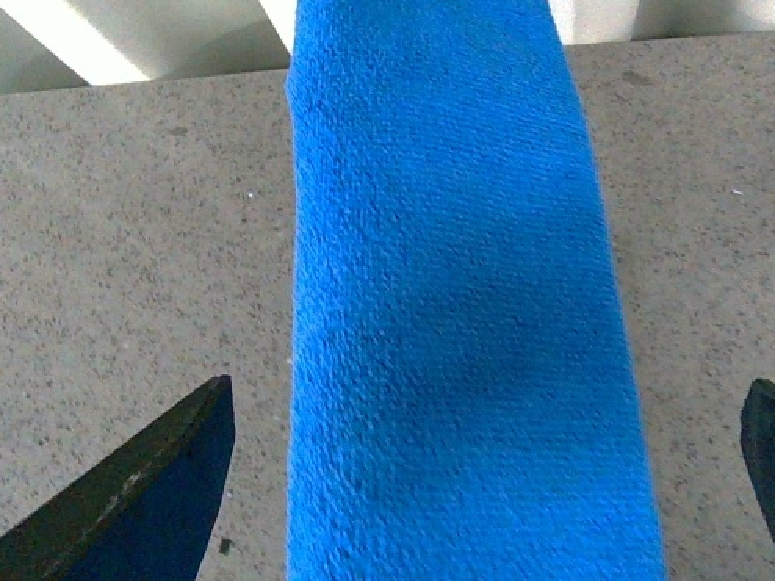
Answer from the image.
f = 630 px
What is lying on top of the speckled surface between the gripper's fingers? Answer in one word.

Towel

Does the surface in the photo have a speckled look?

Yes, the grey-brown surface is covered in small specks.

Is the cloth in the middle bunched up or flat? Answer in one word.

Flat

